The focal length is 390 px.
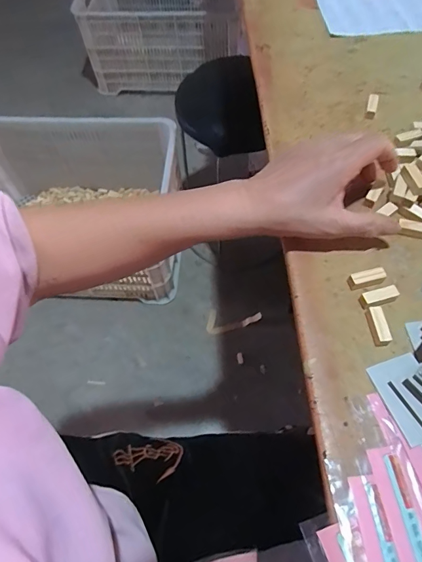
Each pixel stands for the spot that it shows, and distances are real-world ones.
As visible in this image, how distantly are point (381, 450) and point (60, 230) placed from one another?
11.85 inches

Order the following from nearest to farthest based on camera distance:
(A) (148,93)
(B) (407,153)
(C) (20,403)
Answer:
(C) (20,403) → (B) (407,153) → (A) (148,93)

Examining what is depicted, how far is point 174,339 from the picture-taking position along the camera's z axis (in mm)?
1138

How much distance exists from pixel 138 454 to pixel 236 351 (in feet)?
2.15

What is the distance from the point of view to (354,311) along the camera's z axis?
330 millimetres

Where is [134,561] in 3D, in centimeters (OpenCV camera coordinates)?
(-7.1, 25.9, 36.3)

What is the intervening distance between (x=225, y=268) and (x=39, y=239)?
0.89 metres

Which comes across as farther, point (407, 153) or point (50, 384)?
point (50, 384)

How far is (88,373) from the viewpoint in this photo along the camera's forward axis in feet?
3.57

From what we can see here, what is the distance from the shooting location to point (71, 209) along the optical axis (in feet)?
1.10

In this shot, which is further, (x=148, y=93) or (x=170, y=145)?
(x=148, y=93)

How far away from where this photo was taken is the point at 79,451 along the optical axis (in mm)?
481

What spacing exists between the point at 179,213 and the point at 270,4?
43.7 cm

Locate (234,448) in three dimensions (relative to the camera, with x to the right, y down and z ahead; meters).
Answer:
(0.032, 0.230, 0.540)

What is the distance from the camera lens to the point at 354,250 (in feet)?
1.18

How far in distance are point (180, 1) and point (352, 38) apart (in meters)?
1.63

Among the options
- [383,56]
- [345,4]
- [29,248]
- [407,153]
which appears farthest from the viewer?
[345,4]

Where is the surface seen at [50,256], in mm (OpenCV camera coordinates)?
(-139, -21, 338)

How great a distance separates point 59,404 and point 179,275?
491 millimetres

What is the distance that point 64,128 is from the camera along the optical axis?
115.6 cm

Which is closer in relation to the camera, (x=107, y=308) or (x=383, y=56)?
(x=383, y=56)

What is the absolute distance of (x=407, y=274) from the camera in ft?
1.14

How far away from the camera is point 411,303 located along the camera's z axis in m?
0.33
